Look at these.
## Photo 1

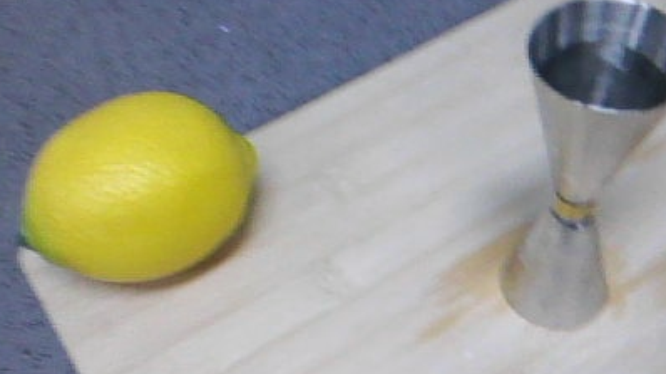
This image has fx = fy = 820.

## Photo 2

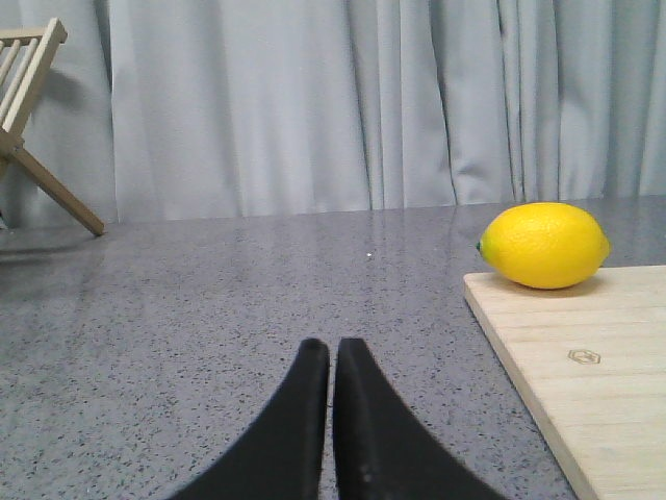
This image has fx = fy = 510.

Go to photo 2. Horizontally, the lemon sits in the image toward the right.
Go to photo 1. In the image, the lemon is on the left.
